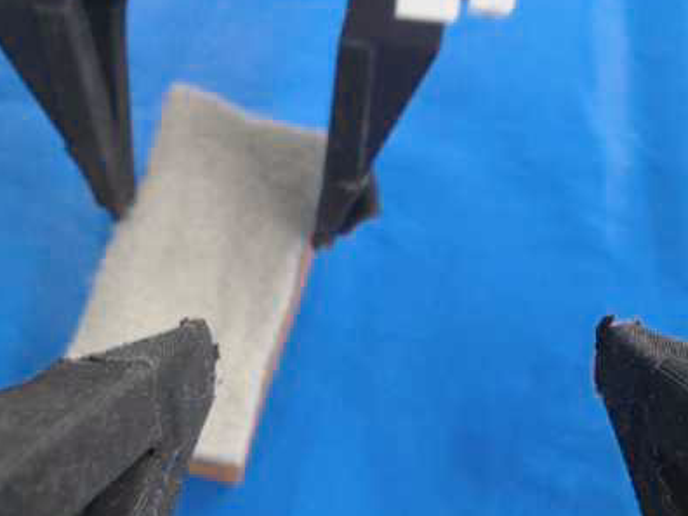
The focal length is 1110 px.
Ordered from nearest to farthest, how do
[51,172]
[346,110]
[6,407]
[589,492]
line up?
[6,407] → [346,110] → [589,492] → [51,172]

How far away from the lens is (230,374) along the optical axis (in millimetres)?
292

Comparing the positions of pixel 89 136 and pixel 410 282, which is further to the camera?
pixel 410 282

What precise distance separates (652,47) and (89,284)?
207 millimetres

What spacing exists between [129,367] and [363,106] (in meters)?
0.133

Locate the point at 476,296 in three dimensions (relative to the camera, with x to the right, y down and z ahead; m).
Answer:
(0.042, 0.012, 0.347)

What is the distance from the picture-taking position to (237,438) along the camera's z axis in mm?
286

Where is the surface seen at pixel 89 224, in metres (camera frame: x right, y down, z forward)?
(-0.082, -0.011, 0.361)

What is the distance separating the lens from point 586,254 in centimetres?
35.1

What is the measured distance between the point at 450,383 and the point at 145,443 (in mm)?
206

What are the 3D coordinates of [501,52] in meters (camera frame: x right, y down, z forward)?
(0.055, -0.071, 0.386)

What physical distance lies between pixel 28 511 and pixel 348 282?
24.9 centimetres

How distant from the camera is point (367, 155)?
0.880 feet

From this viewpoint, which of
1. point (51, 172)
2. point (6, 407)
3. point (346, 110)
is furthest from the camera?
point (51, 172)

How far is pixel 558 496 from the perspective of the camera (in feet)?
1.038

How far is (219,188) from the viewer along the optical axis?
1.034ft

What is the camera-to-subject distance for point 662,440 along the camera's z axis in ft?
0.441

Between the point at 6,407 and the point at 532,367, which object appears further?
the point at 532,367

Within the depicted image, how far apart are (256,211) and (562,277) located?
10.2cm

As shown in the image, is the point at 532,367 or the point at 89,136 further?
the point at 532,367

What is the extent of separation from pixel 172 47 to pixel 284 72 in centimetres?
4.0

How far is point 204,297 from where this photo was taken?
300 millimetres

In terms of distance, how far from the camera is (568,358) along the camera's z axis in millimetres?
335
